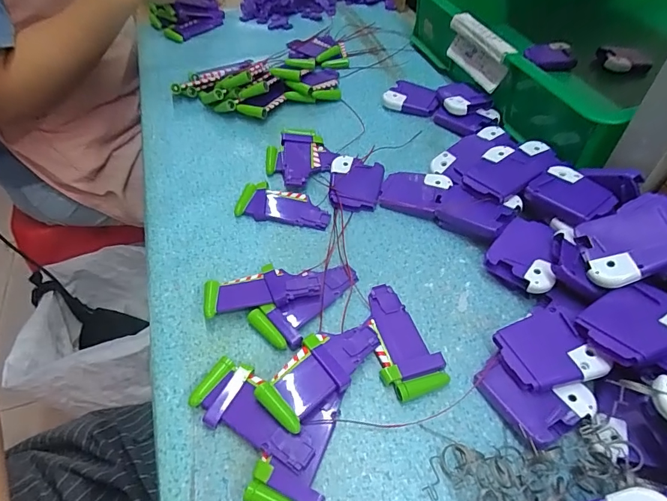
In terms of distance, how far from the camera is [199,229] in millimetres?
391

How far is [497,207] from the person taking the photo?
1.155 feet

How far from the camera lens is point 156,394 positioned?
0.293 metres

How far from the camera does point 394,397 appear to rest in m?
0.286

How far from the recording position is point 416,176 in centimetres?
41.0

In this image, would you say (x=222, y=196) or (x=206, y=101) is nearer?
(x=222, y=196)

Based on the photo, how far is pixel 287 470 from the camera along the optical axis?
0.820 ft

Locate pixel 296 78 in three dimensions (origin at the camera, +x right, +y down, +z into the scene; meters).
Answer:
(-0.045, -0.204, 0.498)

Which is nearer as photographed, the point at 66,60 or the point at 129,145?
the point at 66,60

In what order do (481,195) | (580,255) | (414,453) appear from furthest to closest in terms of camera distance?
(481,195)
(580,255)
(414,453)

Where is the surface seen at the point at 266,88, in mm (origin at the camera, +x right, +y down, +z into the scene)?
(-77, -184, 475)

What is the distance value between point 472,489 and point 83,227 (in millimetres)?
801

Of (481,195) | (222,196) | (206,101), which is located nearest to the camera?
(481,195)

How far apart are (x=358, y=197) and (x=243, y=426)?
0.224 metres

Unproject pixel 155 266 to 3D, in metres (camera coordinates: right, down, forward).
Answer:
(-0.156, 0.014, 0.365)

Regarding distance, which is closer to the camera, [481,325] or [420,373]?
[420,373]

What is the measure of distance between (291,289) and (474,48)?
34.9cm

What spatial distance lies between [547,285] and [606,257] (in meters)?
0.042

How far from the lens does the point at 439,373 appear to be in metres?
0.287

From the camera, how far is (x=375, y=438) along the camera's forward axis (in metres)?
0.270

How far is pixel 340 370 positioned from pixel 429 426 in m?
0.068

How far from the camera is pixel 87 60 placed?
550mm

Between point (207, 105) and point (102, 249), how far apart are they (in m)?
0.460
